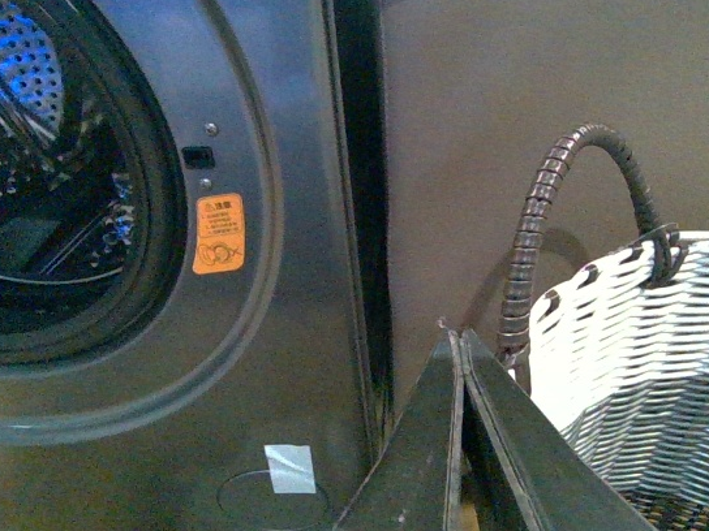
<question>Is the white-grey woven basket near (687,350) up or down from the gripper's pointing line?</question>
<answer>Down.</answer>
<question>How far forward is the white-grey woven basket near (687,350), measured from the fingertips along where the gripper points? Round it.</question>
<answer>About 7in.</answer>
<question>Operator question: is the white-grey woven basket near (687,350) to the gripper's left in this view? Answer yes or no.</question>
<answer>no</answer>
